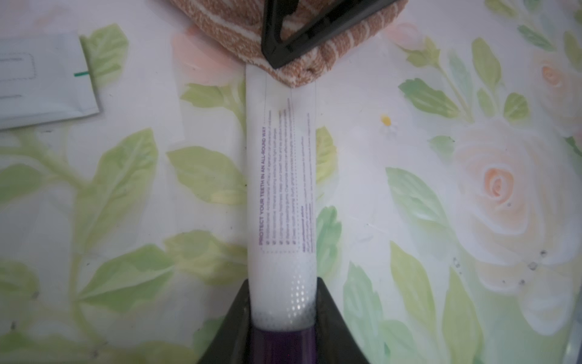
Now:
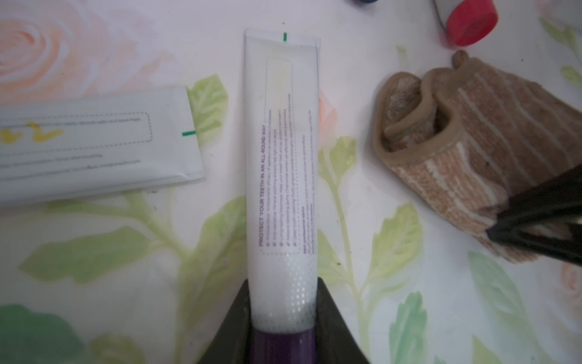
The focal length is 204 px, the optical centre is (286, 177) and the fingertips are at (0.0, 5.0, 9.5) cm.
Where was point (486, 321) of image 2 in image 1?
[404, 228]
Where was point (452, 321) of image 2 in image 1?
[368, 230]
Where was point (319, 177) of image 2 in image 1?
[226, 109]
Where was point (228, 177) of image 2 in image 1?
[129, 114]
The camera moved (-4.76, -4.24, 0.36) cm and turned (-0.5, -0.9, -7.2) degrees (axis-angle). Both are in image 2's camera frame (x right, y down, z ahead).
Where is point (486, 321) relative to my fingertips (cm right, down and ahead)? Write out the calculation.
In image 1: (404, 228)
Lens distortion: small
Without the rotation = (404, 228) rotated by (0.5, 0.9, 7.2) degrees = (401, 241)
Disparity in x = 401 - 486 = -85 px
Pixels from centre = 401 - 286 = 115 px
Depth = (focal length * move right - pixels from centre * move ahead) / disparity = (204 * (-4.76) - 115 * 0.36) / (-85) = (-971.04 - 41.4) / (-85) = -1012.44 / (-85) = 11.9 cm
Right of the camera ~ 11.7 cm
Down from the camera ~ 7.9 cm
From the fingertips = (right, down, depth) - fingertips = (11.7, 7.9, 11.9) - (0.0, 5.0, 9.5) = (11.7, 2.9, 2.4) cm
Would the fingertips close on that exact spot? no
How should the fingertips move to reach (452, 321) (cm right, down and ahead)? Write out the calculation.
In image 1: (368, 230)
Lens distortion: small
Without the rotation = (368, 230) rotated by (0.5, 0.9, 7.2) degrees = (364, 239)
Disparity in x = 364 - 452 = -88 px
Pixels from centre = 364 - 286 = 78 px
Depth = (focal length * move right - pixels from centre * move ahead) / disparity = (204 * (-4.76) - 78 * 0.36) / (-88) = (-971.04 - 28.08) / (-88) = -999.12 / (-88) = 11.4 cm
Right of the camera ~ 9.3 cm
Down from the camera ~ 7.5 cm
From the fingertips = (right, down, depth) - fingertips = (9.3, 7.5, 11.4) - (0.0, 5.0, 9.5) = (9.3, 2.5, 1.9) cm
Would the fingertips close on that exact spot? no
